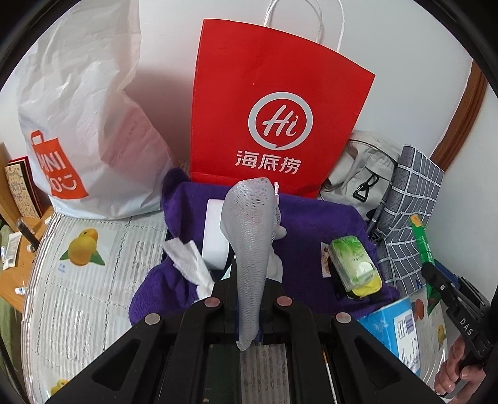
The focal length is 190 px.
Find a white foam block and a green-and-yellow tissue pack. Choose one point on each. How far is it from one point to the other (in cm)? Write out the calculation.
White foam block: pixel (215, 236), depth: about 21.6 cm
Green-and-yellow tissue pack: pixel (355, 264), depth: about 22.1 cm
Offset across the image: about 18.6 cm
Depth offset = 22.1 - 21.6 = 0.5 cm
Straight-line distance = sqrt(offset across the image^2 + depth offset^2) = sqrt(18.6^2 + 0.5^2) = 18.6 cm
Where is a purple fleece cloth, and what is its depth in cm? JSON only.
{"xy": [311, 224], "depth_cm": 32.4}
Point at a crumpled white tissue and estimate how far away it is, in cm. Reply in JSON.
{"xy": [190, 261], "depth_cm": 20.3}
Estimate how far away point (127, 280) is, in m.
0.20
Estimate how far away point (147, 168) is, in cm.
22.0
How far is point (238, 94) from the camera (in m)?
0.19
